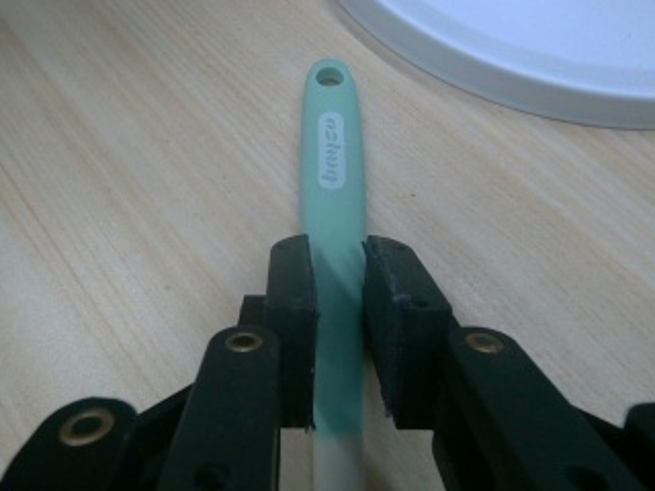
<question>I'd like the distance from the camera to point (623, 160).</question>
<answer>13.2 cm</answer>
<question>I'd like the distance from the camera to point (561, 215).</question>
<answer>12.5 cm</answer>
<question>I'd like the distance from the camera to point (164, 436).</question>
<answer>6.1 cm</answer>
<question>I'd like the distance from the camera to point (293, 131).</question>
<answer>13.3 cm</answer>
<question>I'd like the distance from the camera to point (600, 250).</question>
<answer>12.2 cm</answer>
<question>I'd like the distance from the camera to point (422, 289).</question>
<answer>7.4 cm</answer>
